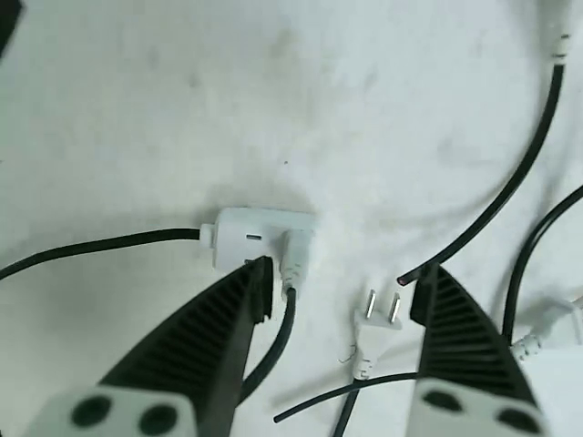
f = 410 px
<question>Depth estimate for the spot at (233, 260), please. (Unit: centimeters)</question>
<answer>Around 19.2 cm.</answer>
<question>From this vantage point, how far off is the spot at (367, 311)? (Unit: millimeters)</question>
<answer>Around 208 mm.</answer>
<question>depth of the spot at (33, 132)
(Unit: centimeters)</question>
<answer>Around 18.4 cm.</answer>
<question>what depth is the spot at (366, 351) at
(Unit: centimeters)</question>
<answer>Around 21.4 cm.</answer>
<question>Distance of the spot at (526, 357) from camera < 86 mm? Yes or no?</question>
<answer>No.</answer>
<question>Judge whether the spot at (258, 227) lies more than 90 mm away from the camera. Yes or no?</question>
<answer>Yes.</answer>
